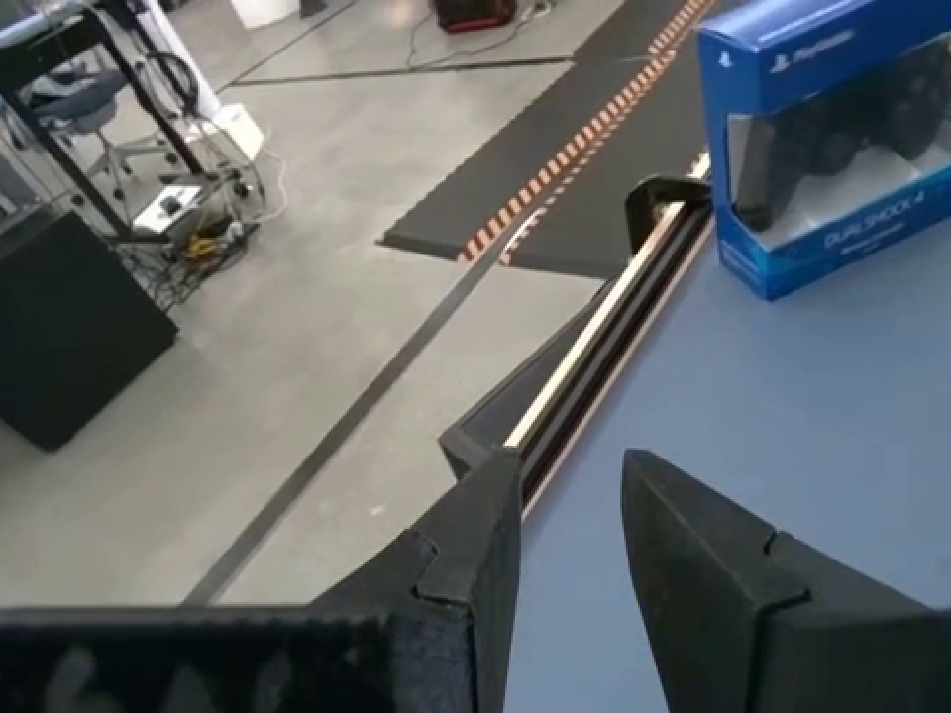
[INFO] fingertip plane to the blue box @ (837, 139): 385 mm
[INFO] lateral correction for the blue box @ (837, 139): Right
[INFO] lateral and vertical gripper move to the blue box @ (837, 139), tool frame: 217 mm right; 51 mm up
